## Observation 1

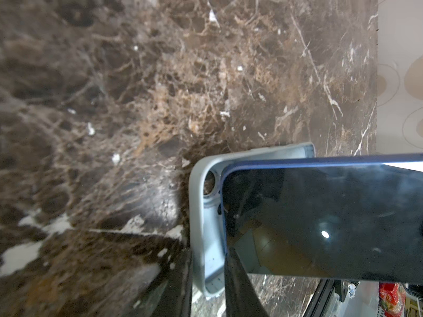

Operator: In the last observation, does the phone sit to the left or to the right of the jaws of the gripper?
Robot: Right
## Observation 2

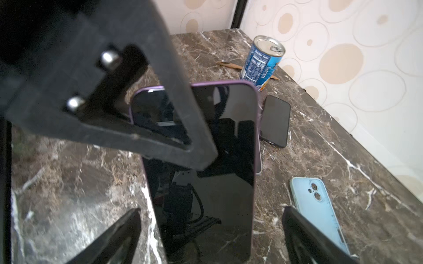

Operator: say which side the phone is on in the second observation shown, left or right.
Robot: Right
